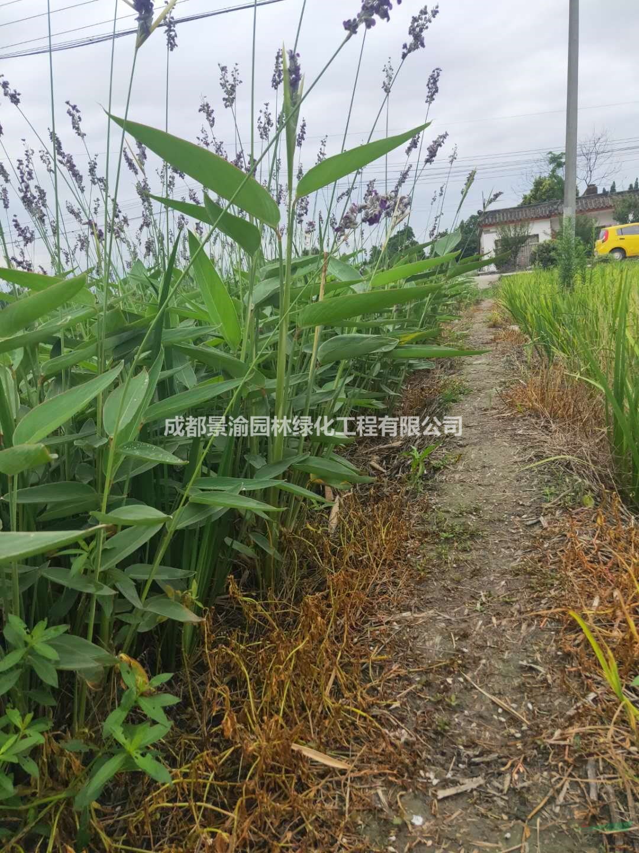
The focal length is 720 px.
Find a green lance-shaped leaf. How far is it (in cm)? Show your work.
Location: (208, 170)
Edges: (112, 115), (278, 214)
Span in pixels = sqrt((278 - 112)^2 + (214 - 115)^2) = 193 px
Real span: about 35.0 cm
Depth = focal length * real span / span in pixels = 720 * 35.0 / 193 = 130.6 cm
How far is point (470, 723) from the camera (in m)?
1.394
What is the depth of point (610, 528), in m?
1.728
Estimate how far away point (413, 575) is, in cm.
175.4
